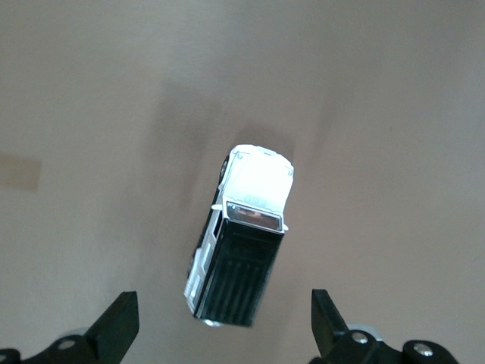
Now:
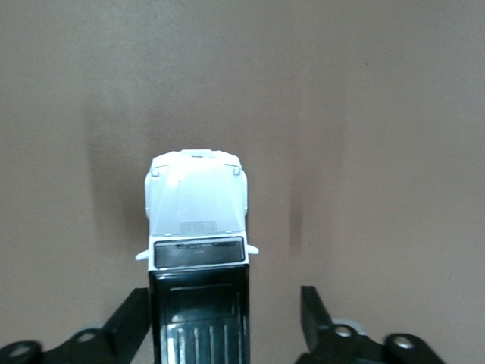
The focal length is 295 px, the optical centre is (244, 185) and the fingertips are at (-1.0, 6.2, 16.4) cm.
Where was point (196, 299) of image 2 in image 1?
[245, 244]
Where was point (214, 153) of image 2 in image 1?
[278, 155]
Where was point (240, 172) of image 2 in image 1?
[292, 174]
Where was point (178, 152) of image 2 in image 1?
[255, 147]
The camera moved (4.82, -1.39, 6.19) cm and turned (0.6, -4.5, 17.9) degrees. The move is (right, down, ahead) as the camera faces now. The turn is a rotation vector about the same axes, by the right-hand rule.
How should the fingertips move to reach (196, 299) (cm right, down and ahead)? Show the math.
Match in image 1: (245, 244)
Lens distortion: small
Without the rotation = (245, 244) rotated by (-0.6, 4.5, -17.9) degrees = (287, 241)
Parallax in x = 287 − 196 = 91 px
Pixels from centre = 287 − 244 = 43 px
Depth = (focal length × move right − pixels from centre × move ahead) ÷ parallax = (295 × 4.82 − 43 × 6.19) ÷ 91 = (1421.9 − 266.17) ÷ 91 = 1155.73 ÷ 91 = 12.7 cm
Right of the camera = (x − centre x) × depth ÷ focal length = (196 − 244) × 12.7 ÷ 295 = -2.1 cm
Down from the camera = (y − centre y) × depth ÷ focal length = (299 − 185) × 12.7 ÷ 295 = 4.9 cm
From the fingertips = (right, down, depth) − fingertips = (-2.1, 4.9, 12.7) − (-1.0, 6.2, 16.4) = (-1.1, -1.3, -3.7) cm
Is that point where the fingertips would close? maybe
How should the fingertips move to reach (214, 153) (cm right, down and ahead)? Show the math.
Match in image 1: (278, 155)
Lens distortion: small
Without the rotation = (278, 155) rotated by (-0.6, 4.5, -17.9) degrees = (291, 145)
Parallax in x = 291 − 214 = 77 px
Pixels from centre = 291 − 244 = 47 px
Depth = (focal length × move right − pixels from centre × move ahead) ÷ parallax = (295 × 4.82 − 47 × 6.19) ÷ 77 = (1421.9 − 290.93) ÷ 77 = 1130.97 ÷ 77 = 14.7 cm
Right of the camera = (x − centre x) × depth ÷ focal length = (214 − 244) × 14.7 ÷ 295 = -1.5 cm
Down from the camera = (y − centre y) × depth ÷ focal length = (153 − 185) × 14.7 ÷ 295 = -1.6 cm
From the fingertips = (right, down, depth) − fingertips = (-1.5, -1.6, 14.7) − (-1.0, 6.2, 16.4) = (-0.5, -7.8, -1.7) cm
Is that point where the fingertips would close? no
